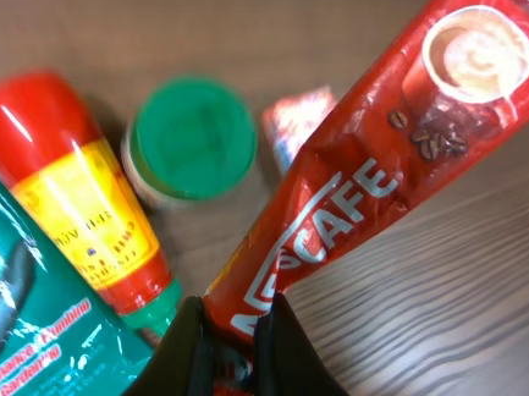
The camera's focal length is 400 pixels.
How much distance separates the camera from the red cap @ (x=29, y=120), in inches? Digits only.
7.9
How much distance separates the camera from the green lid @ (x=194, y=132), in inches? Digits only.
8.3
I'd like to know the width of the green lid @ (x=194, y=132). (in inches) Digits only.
2.5
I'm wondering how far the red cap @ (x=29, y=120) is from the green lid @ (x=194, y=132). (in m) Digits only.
0.084
